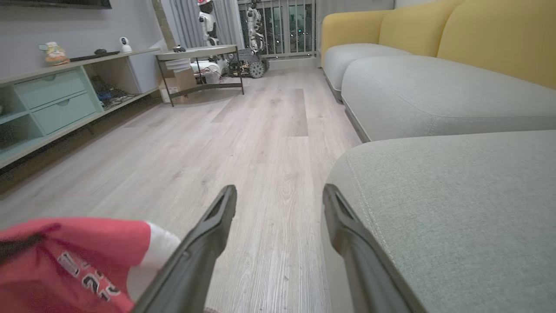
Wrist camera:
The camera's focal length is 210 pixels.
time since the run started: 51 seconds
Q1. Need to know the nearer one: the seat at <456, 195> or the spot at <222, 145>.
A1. the seat at <456, 195>

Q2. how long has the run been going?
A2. it's been going for 51 seconds.

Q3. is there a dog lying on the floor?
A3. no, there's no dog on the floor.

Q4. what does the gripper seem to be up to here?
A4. maybe picking up the red cloth

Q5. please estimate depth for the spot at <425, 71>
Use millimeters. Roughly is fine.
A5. 924 mm

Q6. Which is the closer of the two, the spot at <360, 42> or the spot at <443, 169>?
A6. the spot at <443, 169>

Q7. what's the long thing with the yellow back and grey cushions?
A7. it's a sofa.

